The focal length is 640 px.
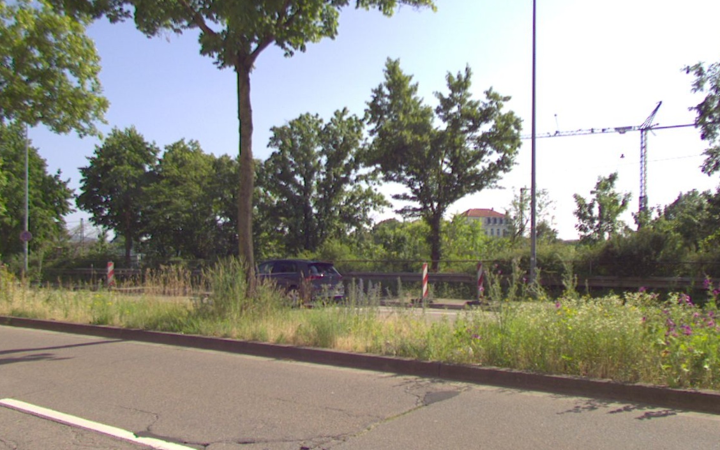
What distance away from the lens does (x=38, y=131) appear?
59.4 ft

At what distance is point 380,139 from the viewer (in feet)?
71.8

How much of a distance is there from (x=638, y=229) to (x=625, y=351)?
2243cm

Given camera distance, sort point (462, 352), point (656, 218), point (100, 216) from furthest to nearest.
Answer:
1. point (100, 216)
2. point (656, 218)
3. point (462, 352)

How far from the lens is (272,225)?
2925 centimetres

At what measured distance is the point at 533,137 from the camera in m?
19.8

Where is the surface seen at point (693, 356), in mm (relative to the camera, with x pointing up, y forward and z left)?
(-1370, 6784, -3571)

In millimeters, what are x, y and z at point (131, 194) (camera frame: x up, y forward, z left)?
(1702, 36388, 13068)

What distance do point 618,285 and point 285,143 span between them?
16833mm

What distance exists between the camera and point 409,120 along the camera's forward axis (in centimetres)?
2389

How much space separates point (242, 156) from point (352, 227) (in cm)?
2090

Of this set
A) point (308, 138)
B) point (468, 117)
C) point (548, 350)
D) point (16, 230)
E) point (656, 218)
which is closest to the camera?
point (548, 350)

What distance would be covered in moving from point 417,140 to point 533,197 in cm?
426

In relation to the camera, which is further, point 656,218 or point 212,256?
point 212,256

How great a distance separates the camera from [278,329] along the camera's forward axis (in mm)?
10184

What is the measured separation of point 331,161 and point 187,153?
956 cm

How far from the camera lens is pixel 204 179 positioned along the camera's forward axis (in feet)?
117

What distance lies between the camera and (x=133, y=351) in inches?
401

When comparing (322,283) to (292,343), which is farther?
(322,283)

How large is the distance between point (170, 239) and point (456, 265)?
16558 mm

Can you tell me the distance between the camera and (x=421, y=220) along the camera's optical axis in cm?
2401

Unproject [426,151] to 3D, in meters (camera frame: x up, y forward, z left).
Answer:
(2.28, 20.43, -2.12)

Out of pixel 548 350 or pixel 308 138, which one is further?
pixel 308 138
